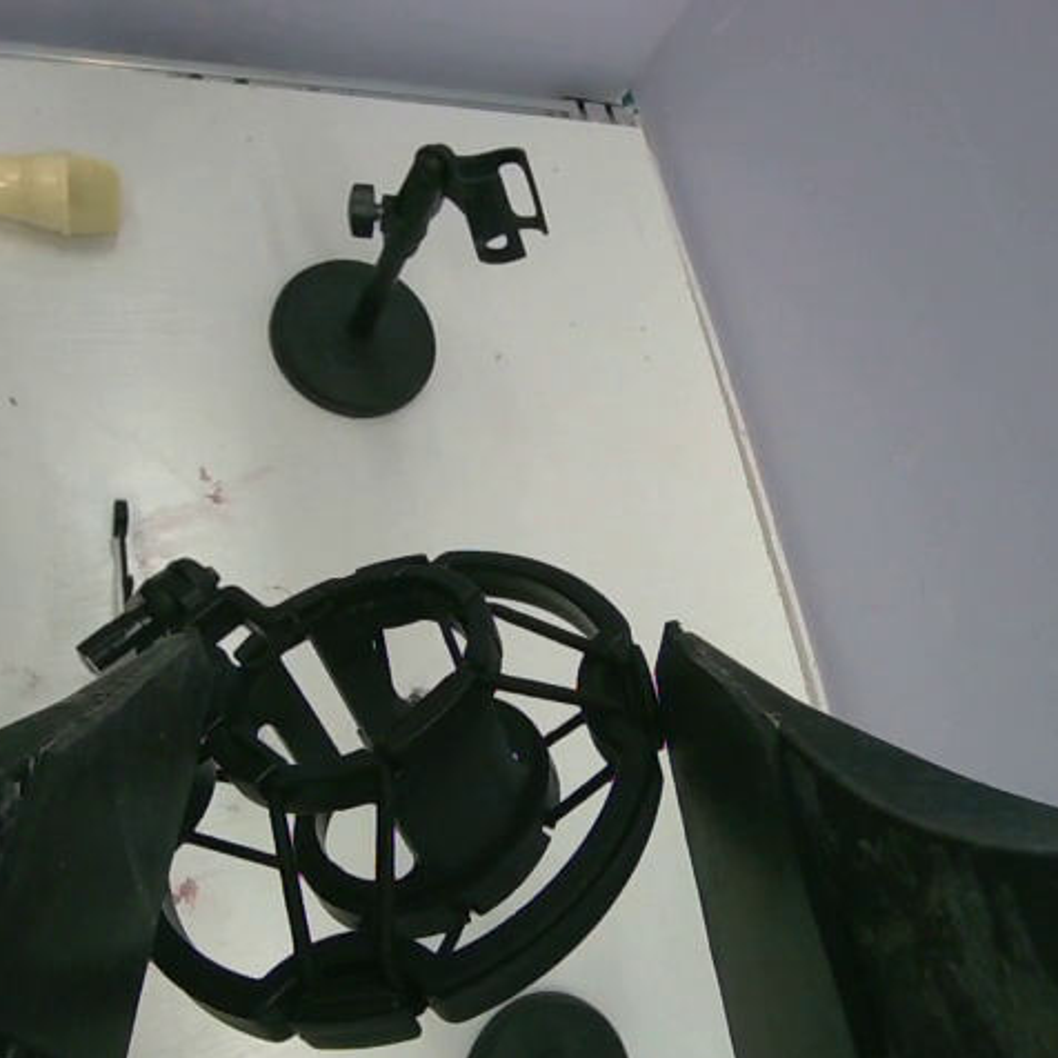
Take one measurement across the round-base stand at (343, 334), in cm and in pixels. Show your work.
True size ≈ 11.3 cm
Edges: (278, 298), (425, 380)
Size in pixels = √((425 - 278)² + (380 - 298)²) = 168 px
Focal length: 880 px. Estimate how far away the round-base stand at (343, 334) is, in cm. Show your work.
Distance = focal length · true size / size in pixels = 880 · 11.3 / 168 = 59.2 cm
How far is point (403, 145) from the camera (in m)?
0.674
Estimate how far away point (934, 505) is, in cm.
58.5
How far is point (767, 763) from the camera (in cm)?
9.5
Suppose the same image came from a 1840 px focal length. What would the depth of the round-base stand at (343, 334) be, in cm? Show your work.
Distance = focal length · true size / size in pixels = 1840 · 11.3 / 168 = 123.8 cm
